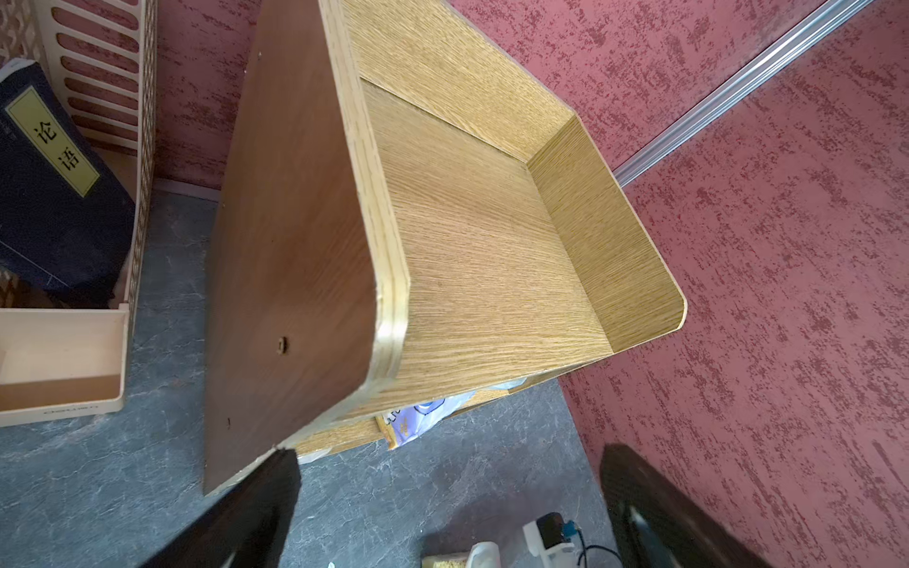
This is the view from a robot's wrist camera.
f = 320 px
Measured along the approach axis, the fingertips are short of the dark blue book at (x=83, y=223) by 24 centimeters.
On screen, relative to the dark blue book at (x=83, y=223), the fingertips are lower.
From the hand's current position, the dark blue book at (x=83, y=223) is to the left.
